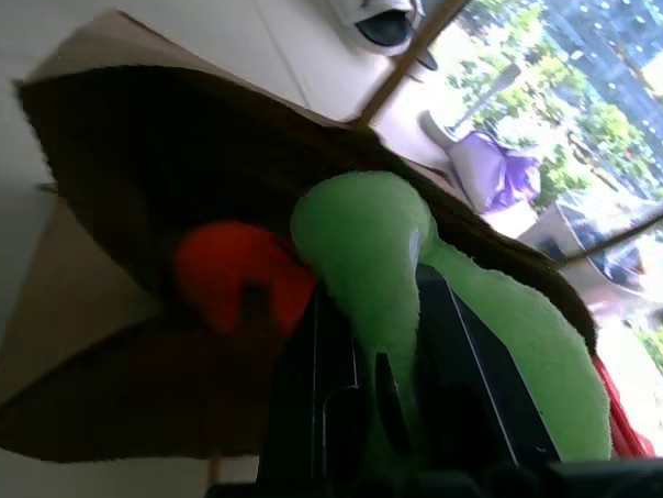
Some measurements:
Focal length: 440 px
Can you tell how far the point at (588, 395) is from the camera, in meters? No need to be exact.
0.09
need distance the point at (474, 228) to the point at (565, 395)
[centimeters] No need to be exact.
5
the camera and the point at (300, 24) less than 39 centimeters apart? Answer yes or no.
no
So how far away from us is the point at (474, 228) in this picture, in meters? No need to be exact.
0.12
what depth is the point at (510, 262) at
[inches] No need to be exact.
5
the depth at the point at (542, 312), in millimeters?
99
